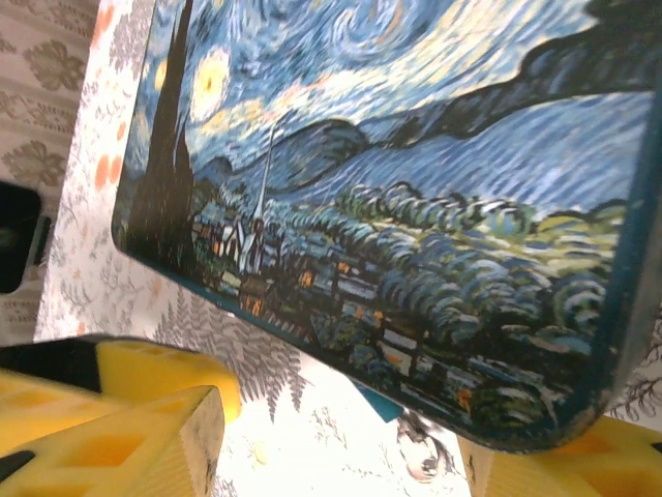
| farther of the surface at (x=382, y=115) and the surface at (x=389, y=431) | the surface at (x=389, y=431) |
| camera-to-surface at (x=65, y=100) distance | 57.3 centimetres |
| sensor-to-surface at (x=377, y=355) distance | 6.9 centimetres |
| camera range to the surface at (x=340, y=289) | 7.6 centimetres |
